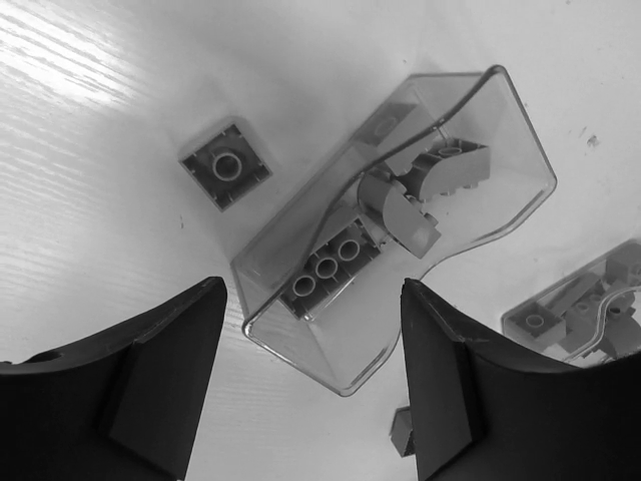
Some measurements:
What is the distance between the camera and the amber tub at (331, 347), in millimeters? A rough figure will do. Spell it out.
two hundred thirty-nine millimetres
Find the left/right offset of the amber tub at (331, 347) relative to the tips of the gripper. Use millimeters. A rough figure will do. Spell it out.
twelve millimetres to the right
